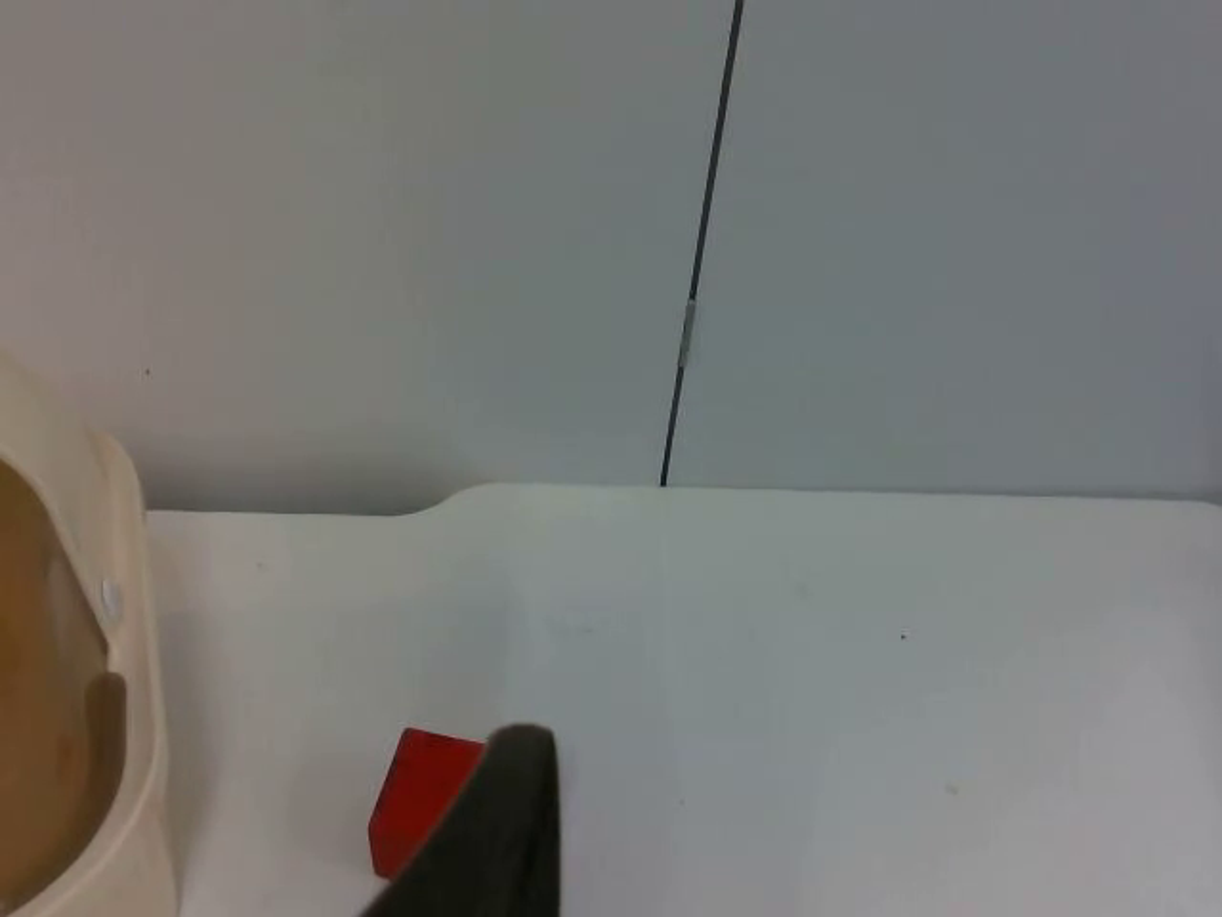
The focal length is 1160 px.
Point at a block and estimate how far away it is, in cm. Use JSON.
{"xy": [424, 793], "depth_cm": 51.1}
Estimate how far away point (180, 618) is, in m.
0.629
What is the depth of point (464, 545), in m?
0.683
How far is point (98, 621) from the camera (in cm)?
44.1
